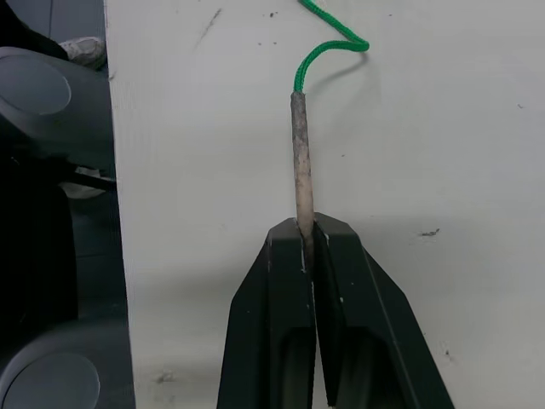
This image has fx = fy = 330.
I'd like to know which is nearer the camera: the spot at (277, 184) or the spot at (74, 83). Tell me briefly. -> The spot at (277, 184) is closer.
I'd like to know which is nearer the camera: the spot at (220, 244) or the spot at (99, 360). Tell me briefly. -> The spot at (220, 244) is closer.
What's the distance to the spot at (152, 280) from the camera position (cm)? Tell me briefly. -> Somewhere near 11.2 centimeters.
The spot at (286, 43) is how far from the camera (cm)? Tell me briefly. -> Roughly 12.8 centimeters from the viewpoint.
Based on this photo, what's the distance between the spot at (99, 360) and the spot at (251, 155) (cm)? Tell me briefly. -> Somewhere around 21.5 centimeters.
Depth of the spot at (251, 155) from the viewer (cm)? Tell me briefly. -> It's about 11.8 centimeters away.
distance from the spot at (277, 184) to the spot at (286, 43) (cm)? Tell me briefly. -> Roughly 5.7 centimeters.
